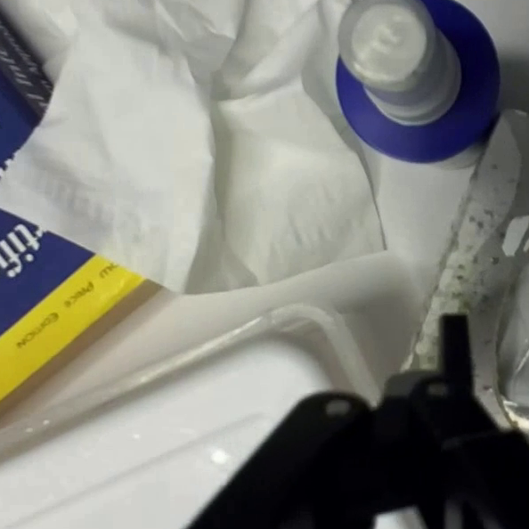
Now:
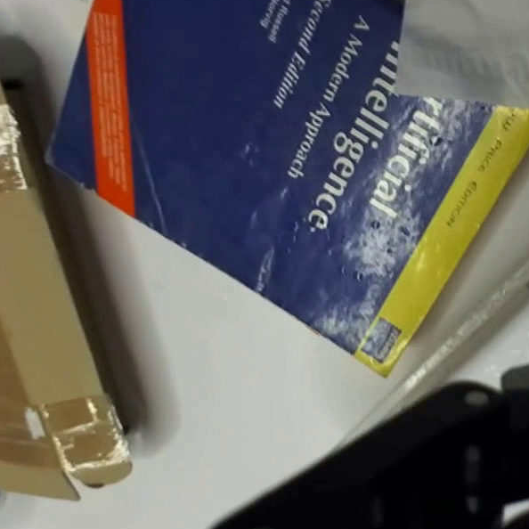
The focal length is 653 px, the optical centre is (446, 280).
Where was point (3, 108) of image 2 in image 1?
out of view
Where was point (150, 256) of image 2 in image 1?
out of view
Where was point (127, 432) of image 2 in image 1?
out of view
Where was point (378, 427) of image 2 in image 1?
on the gripper
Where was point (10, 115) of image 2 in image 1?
out of view
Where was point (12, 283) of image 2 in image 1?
out of view
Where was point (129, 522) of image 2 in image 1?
out of view
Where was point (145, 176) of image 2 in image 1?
out of view
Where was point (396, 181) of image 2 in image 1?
out of view
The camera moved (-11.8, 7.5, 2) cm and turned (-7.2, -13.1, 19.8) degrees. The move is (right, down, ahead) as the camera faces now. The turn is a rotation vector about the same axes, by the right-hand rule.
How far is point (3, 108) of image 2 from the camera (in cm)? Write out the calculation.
Match in image 1: out of view, so can't triangulate
Estimated depth ~ 36.9 cm
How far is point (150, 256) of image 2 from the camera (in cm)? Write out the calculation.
Match in image 1: out of view, so can't triangulate
Estimated depth ~ 43.9 cm
